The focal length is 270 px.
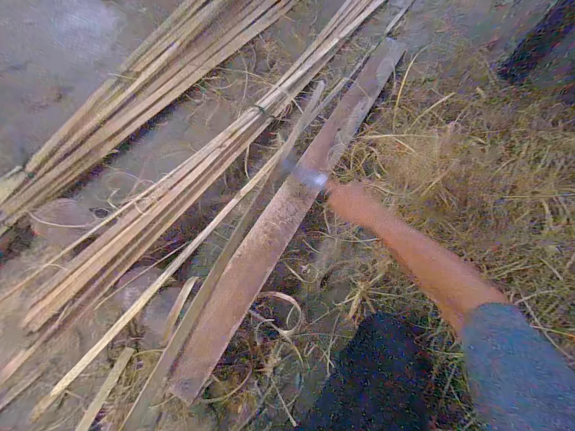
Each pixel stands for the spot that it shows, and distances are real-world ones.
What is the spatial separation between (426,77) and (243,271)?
74.6 cm

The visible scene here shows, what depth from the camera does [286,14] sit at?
86.3 cm

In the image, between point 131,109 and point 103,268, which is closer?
point 103,268

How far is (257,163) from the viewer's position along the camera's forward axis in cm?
65.9

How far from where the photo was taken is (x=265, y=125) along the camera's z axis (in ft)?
2.266

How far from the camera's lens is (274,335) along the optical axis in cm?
54.7

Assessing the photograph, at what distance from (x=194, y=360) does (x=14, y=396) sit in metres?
0.374

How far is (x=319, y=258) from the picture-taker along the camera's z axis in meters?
0.612

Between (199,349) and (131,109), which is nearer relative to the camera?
(199,349)

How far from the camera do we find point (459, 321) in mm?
411

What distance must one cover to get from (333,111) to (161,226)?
0.508m

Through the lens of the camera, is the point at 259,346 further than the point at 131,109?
No

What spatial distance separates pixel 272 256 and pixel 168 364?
0.806 ft

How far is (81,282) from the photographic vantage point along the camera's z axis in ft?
1.556

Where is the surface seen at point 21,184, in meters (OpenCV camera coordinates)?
(-0.595, -0.069, 0.600)

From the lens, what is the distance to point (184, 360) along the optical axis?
17.47 inches

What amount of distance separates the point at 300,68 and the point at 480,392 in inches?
31.86

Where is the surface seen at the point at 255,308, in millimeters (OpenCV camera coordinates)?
(-67, 196, 564)

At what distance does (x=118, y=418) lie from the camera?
0.494m

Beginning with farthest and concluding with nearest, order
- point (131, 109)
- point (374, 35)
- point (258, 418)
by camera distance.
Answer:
point (374, 35) → point (131, 109) → point (258, 418)

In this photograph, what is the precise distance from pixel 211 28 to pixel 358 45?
0.449 m

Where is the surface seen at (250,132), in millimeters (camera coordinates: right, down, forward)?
(-94, -208, 672)

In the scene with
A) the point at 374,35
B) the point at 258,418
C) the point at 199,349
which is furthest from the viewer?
the point at 374,35
